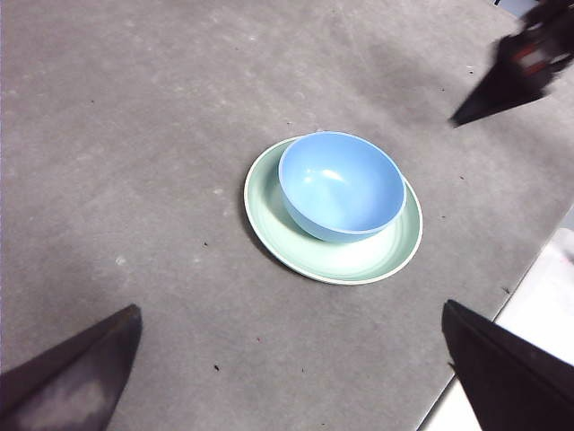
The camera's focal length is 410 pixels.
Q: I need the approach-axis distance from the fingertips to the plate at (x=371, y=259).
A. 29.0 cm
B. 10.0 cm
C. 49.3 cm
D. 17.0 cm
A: A
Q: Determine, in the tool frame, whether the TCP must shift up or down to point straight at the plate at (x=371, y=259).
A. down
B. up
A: A
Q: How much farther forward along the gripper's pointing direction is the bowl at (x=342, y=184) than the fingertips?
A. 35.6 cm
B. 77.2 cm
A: A
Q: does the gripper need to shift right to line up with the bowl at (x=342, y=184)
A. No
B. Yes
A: B
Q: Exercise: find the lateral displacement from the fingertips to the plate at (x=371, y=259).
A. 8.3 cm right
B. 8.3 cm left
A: A
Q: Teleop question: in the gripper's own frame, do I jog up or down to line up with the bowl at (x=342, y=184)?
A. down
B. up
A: A
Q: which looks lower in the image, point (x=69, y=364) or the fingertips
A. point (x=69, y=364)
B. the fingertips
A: A
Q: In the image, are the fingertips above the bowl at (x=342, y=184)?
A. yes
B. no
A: B
